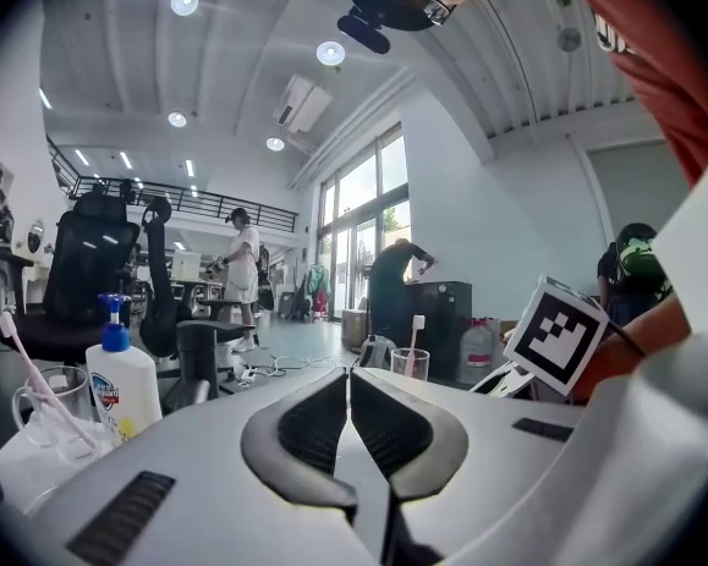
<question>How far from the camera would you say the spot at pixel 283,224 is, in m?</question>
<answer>About 6.303 meters.</answer>
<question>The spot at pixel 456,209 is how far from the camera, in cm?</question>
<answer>225.9 centimeters.</answer>
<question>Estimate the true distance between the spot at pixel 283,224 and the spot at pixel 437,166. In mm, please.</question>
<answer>approx 5477 millimeters</answer>
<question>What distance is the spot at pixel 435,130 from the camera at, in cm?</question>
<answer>242.9 centimeters from the camera.</answer>
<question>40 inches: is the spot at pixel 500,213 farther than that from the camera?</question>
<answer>yes</answer>
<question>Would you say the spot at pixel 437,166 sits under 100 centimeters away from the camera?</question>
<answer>no</answer>
